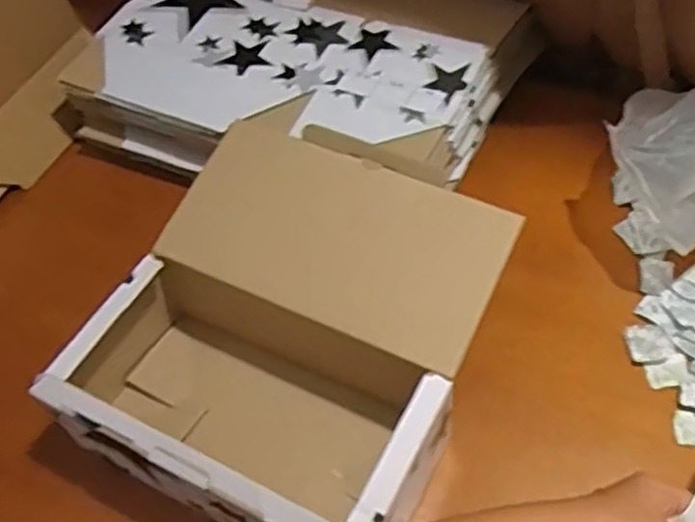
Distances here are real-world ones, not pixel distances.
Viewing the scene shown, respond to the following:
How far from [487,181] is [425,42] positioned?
16.1 centimetres

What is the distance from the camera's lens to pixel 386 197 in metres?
0.619

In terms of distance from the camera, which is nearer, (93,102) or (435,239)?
(435,239)

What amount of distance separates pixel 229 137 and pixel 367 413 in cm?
28.8

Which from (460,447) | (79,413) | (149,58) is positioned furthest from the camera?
(149,58)

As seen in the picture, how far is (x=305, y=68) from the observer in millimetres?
777

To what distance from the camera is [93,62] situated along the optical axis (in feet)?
2.974

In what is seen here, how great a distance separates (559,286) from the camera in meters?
0.690

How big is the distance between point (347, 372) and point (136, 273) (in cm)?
20.6

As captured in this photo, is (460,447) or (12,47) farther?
(12,47)

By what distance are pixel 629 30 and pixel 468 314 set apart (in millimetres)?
378

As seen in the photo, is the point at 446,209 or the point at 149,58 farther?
the point at 149,58

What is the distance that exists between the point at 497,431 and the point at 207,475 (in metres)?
0.255

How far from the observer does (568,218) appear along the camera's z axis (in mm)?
747

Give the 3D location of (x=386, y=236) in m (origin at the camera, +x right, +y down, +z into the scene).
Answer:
(0.032, -0.020, 0.609)

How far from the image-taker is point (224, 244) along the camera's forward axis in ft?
2.084

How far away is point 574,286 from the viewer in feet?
2.268

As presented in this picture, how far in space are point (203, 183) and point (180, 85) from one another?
0.179m

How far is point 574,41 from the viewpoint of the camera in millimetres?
876

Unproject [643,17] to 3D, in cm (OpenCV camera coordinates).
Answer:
(29.0, -23.8, 70.1)

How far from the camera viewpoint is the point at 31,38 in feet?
2.947

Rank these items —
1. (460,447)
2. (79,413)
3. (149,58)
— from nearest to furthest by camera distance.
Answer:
(79,413) → (460,447) → (149,58)

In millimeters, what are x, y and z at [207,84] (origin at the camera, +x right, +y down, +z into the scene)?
(-149, -189, 790)
